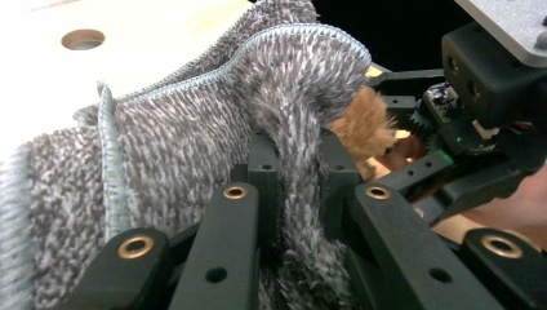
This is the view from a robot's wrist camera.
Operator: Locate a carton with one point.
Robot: not in view
